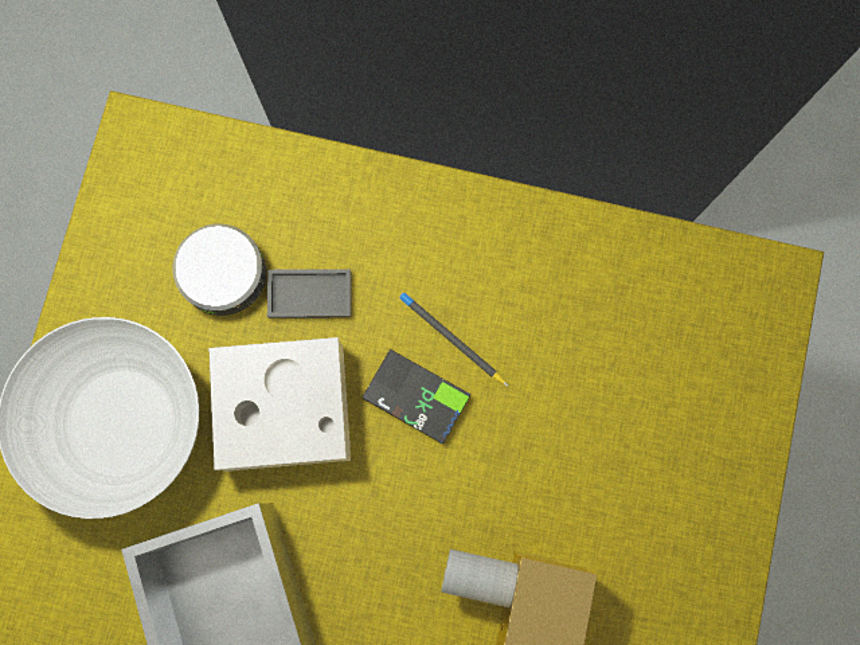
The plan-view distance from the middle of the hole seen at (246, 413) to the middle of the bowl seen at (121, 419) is 0.13 m.
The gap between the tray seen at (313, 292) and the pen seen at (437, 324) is 0.05 m.
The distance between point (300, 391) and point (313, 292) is 0.11 m.
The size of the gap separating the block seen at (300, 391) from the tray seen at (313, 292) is 0.03 m.
